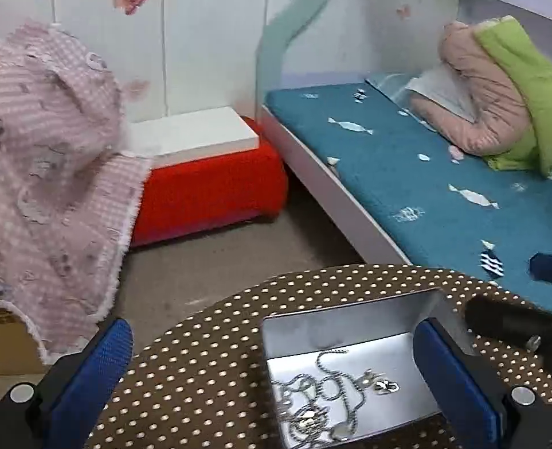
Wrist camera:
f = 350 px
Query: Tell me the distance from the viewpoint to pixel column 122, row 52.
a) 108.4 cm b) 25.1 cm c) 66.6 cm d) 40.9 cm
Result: a) 108.4 cm
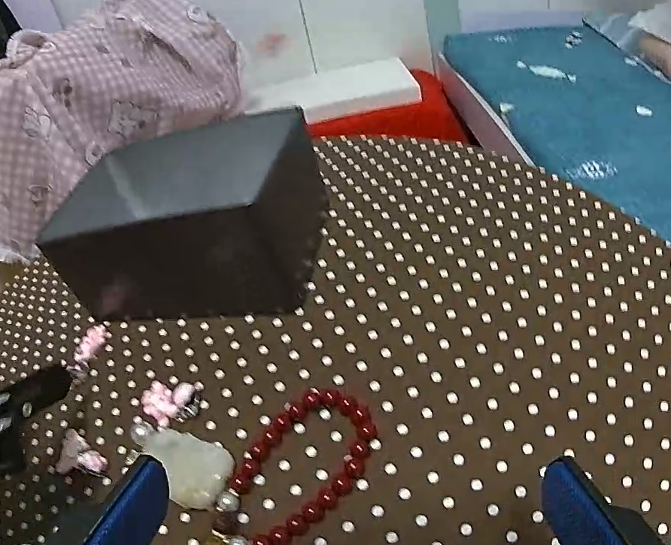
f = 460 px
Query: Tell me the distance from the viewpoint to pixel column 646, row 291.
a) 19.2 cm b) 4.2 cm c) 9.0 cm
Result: a) 19.2 cm
